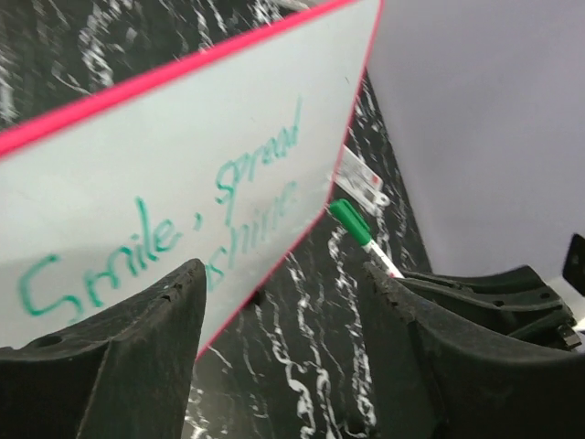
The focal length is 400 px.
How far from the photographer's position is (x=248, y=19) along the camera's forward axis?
0.63 meters

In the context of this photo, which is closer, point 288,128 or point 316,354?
point 288,128

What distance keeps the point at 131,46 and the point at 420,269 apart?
1.908 ft

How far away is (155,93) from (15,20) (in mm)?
345

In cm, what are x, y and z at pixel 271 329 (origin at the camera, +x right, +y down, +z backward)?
(-2.5, 13.6, -48.8)

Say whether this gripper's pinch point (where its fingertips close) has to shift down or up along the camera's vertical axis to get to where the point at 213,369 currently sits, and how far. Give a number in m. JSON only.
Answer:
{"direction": "down", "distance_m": 0.143}

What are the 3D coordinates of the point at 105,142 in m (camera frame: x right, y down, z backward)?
(-0.081, -0.034, -0.170)

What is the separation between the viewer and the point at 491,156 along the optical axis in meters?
0.68

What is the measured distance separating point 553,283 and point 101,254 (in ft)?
1.09

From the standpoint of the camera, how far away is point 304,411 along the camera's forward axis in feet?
1.58

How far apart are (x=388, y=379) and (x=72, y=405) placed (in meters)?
0.07

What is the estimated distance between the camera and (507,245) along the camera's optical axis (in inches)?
26.23

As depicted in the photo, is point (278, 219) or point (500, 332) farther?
point (278, 219)

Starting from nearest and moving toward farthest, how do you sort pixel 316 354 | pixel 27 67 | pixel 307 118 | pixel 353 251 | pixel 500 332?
1. pixel 500 332
2. pixel 307 118
3. pixel 27 67
4. pixel 316 354
5. pixel 353 251

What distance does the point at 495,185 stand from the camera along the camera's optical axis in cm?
67.2

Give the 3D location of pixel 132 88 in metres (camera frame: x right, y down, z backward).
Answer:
(-0.070, -0.057, -0.170)

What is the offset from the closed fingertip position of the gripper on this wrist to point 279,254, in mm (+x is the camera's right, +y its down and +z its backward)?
(-11, 23, -329)

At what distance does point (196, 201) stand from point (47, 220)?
103mm

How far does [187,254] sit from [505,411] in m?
0.25

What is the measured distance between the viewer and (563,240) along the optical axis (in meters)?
0.61

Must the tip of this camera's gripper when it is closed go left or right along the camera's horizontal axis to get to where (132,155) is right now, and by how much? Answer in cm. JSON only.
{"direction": "left", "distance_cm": 7.2}

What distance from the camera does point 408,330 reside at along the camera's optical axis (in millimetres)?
84

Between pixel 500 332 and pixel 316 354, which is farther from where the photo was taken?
pixel 316 354

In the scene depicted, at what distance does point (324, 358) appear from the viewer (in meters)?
0.53

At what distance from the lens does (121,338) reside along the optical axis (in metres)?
0.07

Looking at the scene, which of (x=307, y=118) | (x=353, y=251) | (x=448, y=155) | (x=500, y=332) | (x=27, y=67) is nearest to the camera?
(x=500, y=332)

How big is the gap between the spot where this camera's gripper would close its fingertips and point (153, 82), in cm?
10.4
